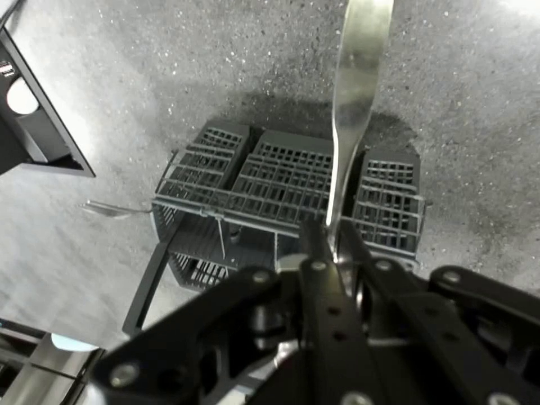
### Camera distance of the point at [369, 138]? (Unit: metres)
0.38

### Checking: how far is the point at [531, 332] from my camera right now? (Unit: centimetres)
10

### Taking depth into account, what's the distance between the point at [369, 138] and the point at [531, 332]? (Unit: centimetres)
29

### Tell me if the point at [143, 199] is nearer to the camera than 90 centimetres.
yes

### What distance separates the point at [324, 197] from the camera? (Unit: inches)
14

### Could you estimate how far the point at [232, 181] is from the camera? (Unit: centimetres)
37

